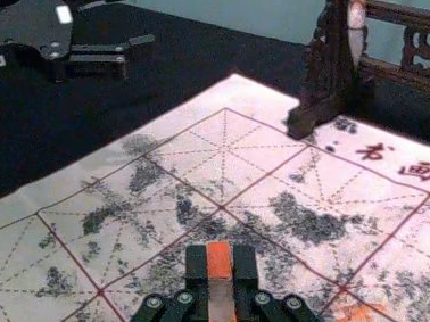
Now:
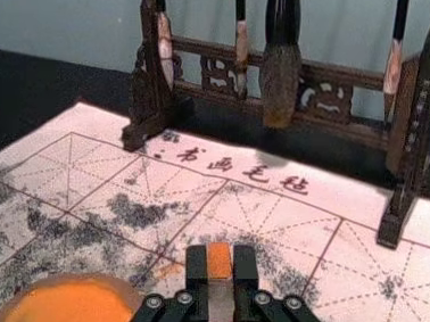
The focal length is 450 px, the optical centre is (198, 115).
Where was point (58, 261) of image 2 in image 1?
hidden
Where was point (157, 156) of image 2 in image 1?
[330, 149]
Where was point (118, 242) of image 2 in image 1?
[285, 259]
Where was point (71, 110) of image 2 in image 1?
[224, 82]
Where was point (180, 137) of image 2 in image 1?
[358, 127]
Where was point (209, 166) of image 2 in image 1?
[401, 171]
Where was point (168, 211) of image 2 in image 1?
[349, 226]
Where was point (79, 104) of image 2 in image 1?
[233, 75]
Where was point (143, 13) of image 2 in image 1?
out of view
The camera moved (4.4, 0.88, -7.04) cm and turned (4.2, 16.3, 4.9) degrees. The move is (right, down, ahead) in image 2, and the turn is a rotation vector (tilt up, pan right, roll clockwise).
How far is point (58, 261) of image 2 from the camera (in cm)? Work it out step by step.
Match in image 1: hidden, so can't triangulate
Depth by eye ≈ 32.7 cm
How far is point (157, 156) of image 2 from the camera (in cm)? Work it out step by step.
Match in image 1: (330, 149)
Lens distortion: small
With the camera's turn undone = (330, 149) rotated by (-4.2, -16.3, -4.9) degrees = (203, 175)
Disparity in x = 203 - 157 = 46 px
Pixels from centre = 203 - 198 = 5 px
Depth = (focal length · move right - pixels from centre · move ahead) / disparity = (450 · 4.4 - 5 · (-7.04)) / 46 = (1980 - (-35.2)) / 46 = 2015.2 / 46 = 43.8 cm
